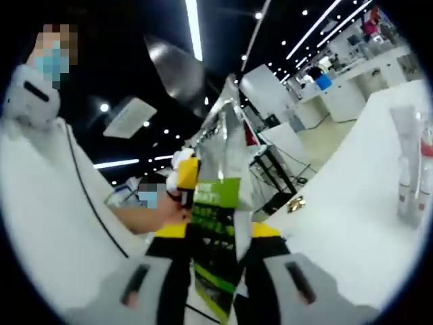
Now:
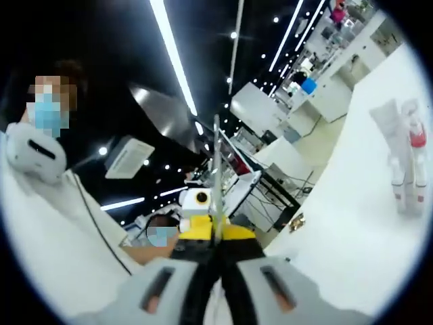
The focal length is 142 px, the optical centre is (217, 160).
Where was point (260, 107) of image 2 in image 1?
[269, 90]
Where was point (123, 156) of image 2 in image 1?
[124, 114]
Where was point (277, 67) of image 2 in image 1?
[295, 57]
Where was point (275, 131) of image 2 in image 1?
[280, 116]
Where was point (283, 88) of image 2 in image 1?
[296, 78]
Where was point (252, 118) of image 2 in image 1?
[260, 99]
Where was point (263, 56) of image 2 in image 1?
[283, 43]
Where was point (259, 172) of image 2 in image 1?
[265, 146]
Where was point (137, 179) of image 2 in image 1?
[134, 139]
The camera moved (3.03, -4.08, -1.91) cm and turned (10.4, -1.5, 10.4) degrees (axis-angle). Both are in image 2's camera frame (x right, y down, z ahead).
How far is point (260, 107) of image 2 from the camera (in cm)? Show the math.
In image 1: (269, 90)
Lens distortion: too large to triangulate
Estimated depth ~ 422.2 cm
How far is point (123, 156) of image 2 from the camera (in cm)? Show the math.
In image 1: (124, 114)
Lens distortion: too large to triangulate
Estimated depth ~ 217.7 cm
